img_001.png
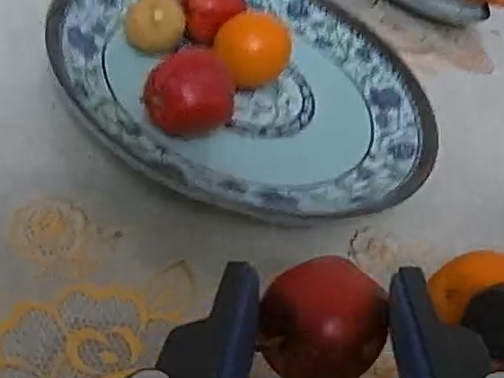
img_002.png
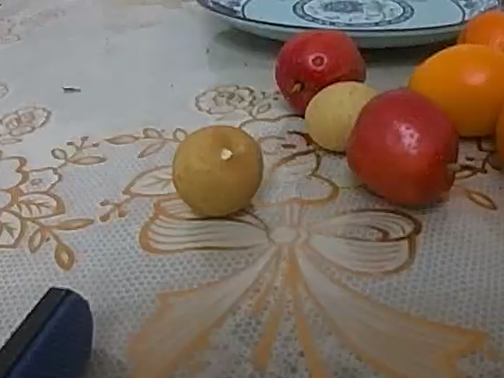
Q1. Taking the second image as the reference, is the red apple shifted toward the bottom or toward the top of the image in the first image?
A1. toward the bottom

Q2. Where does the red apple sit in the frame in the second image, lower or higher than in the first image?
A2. higher

